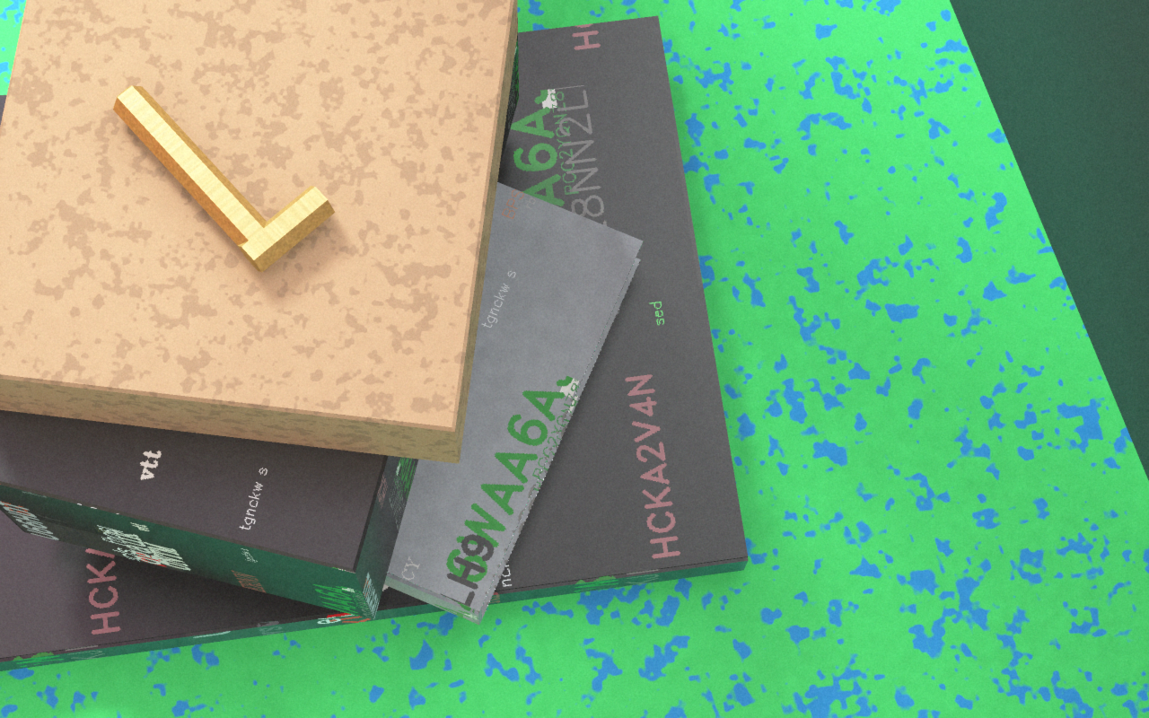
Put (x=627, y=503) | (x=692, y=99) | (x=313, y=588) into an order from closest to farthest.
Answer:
(x=313, y=588), (x=627, y=503), (x=692, y=99)

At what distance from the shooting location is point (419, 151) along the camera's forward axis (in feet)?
1.719

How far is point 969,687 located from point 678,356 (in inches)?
4.97

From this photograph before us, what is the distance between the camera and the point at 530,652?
0.623 meters

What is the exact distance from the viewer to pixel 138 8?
53.3 centimetres

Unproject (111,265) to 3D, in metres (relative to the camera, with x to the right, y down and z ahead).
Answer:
(-0.109, -0.022, 0.514)

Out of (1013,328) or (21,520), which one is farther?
(1013,328)

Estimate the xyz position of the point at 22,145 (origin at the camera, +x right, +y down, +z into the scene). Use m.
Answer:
(-0.133, -0.051, 0.523)

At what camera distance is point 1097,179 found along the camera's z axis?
60.7cm

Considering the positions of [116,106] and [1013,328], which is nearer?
[116,106]

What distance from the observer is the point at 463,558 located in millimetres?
597

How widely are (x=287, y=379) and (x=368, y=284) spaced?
3.0cm

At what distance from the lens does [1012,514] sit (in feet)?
2.089

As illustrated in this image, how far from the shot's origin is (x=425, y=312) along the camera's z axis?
0.512m

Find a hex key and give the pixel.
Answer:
[217,188]

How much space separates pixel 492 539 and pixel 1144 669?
0.630ft

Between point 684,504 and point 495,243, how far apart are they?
3.63 inches

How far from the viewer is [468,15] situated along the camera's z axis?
0.534 meters
